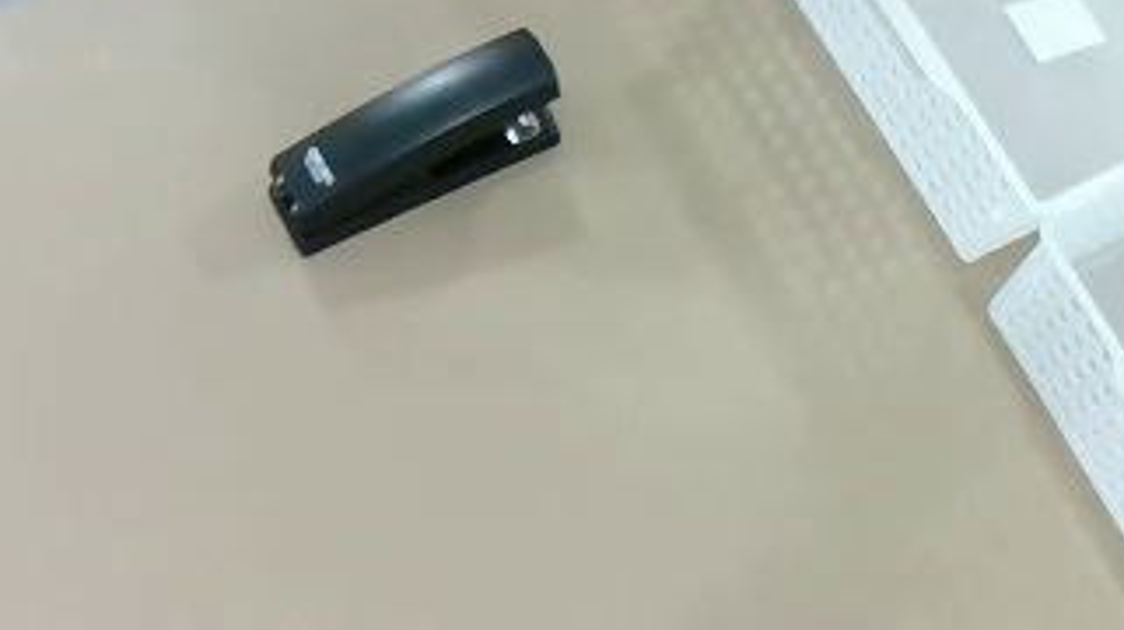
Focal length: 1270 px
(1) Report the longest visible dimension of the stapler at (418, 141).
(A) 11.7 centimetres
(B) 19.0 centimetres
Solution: A
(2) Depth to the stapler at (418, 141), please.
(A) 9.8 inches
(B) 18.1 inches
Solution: B
